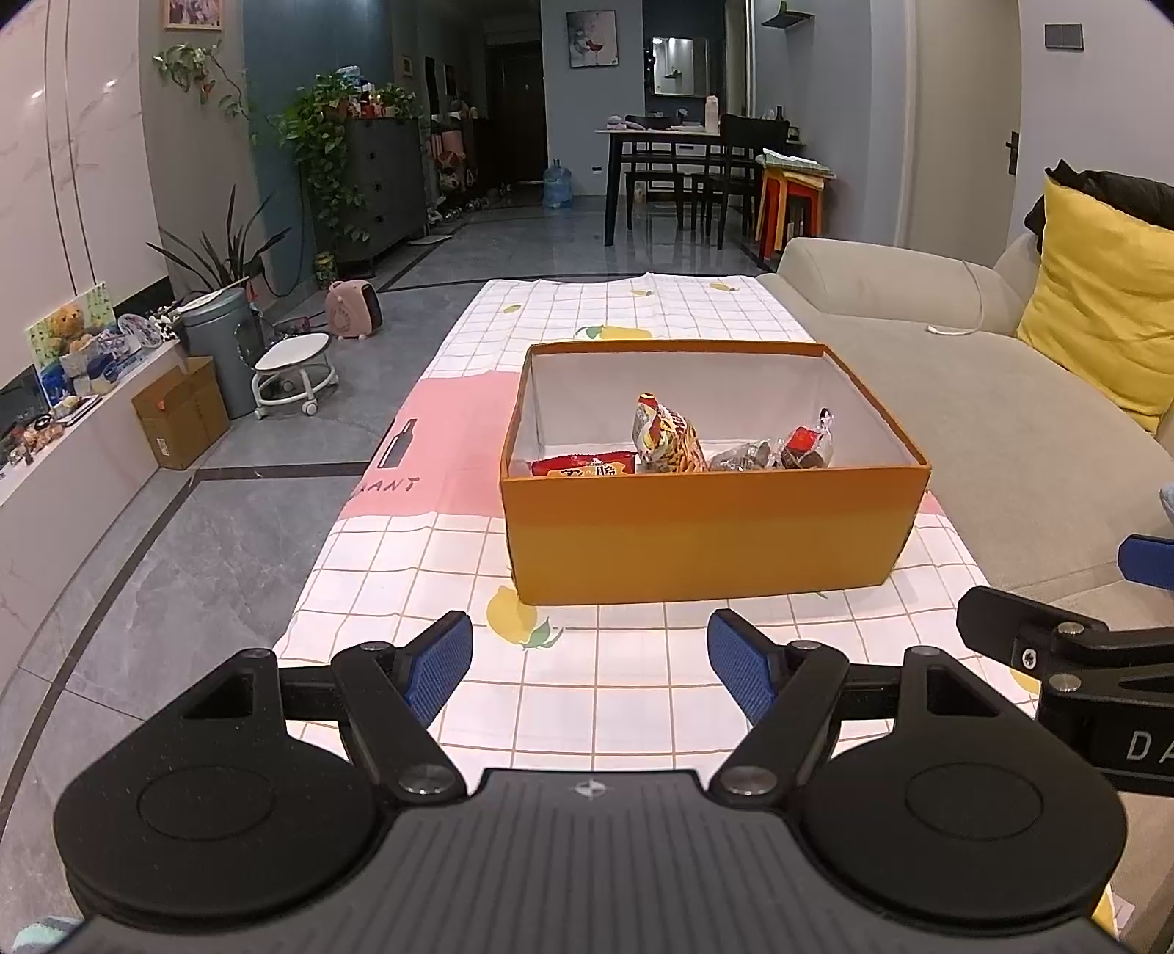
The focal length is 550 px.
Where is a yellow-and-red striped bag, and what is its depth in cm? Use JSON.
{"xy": [665, 437], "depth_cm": 41.9}
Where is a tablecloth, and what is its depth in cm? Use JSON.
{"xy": [588, 705], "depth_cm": 33.1}
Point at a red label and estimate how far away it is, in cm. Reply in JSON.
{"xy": [808, 445], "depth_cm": 40.7}
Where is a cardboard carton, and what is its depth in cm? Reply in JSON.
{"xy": [180, 412], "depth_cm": 127.0}
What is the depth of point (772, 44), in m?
2.777
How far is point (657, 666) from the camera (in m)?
0.353
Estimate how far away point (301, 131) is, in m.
2.076
